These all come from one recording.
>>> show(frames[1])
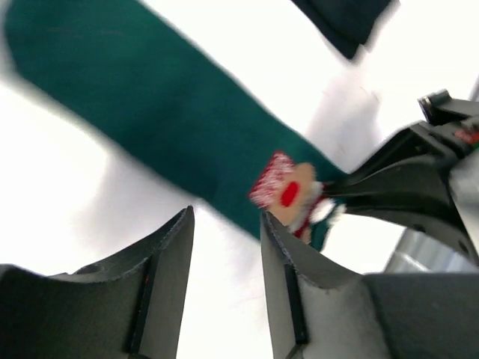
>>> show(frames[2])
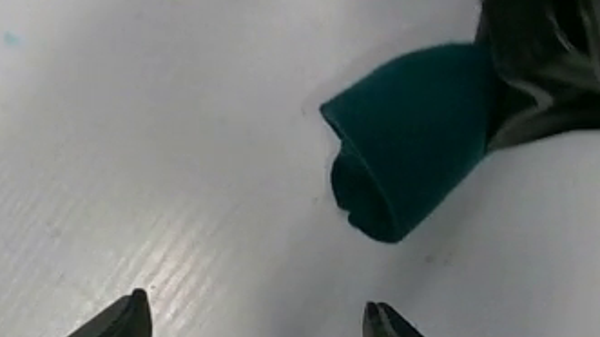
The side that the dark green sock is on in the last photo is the right.
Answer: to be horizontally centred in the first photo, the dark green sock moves right.
